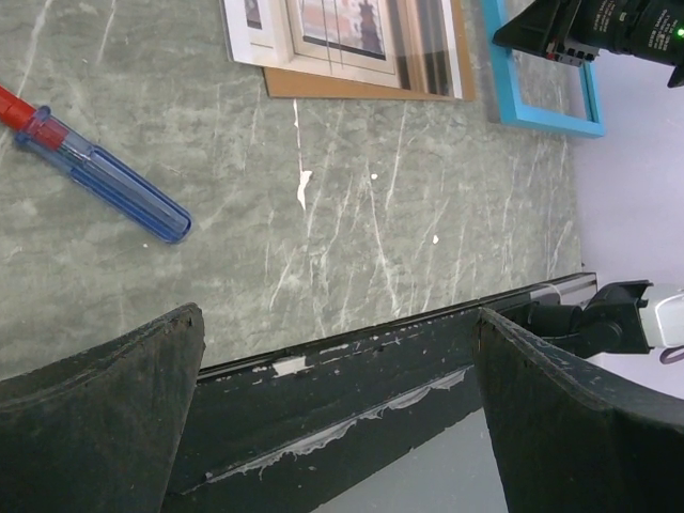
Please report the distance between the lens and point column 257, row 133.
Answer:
approximately 13.3 inches
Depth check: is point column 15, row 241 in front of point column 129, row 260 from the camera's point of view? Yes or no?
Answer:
yes
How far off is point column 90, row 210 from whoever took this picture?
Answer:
approximately 10.2 inches
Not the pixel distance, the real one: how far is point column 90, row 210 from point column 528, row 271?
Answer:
approximately 21.6 inches
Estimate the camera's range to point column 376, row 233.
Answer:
approximately 16.6 inches
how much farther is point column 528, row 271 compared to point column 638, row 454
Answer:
approximately 22.5 inches
